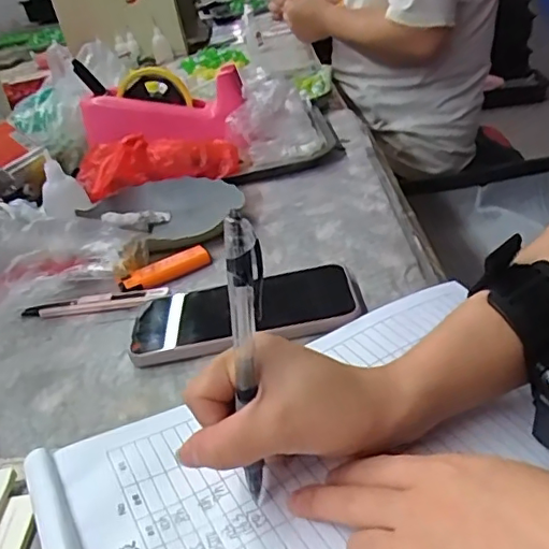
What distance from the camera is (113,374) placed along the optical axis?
42.2 centimetres

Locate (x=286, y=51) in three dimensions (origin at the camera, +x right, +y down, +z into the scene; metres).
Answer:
(0.028, -0.527, 1.461)

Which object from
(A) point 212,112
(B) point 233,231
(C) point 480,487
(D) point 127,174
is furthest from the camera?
(A) point 212,112

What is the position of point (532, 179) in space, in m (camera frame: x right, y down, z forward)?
(0.473, -0.173, 1.126)

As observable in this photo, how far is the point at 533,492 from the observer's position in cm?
20.3

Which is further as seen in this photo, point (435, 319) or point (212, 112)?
point (212, 112)

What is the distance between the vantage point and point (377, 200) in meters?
0.58

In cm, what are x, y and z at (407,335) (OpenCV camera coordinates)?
(8.5, 3.9, 38.6)

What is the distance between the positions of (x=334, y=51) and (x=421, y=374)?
1.19 meters

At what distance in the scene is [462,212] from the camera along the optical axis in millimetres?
1141

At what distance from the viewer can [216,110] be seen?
0.73 m

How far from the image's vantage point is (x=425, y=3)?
1.03m

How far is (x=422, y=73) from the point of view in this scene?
117.7 centimetres

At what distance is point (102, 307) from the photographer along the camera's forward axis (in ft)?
1.63

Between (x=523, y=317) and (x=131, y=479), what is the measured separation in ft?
0.70

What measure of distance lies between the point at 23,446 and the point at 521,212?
0.99m

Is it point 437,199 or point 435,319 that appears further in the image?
point 437,199

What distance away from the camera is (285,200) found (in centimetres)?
61.7

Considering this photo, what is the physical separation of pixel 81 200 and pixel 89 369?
25.8 cm

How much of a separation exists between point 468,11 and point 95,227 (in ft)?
3.06

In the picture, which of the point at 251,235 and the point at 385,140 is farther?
the point at 385,140

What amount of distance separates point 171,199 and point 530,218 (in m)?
0.75

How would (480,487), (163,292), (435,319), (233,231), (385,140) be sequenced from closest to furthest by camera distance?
(480,487)
(233,231)
(435,319)
(163,292)
(385,140)
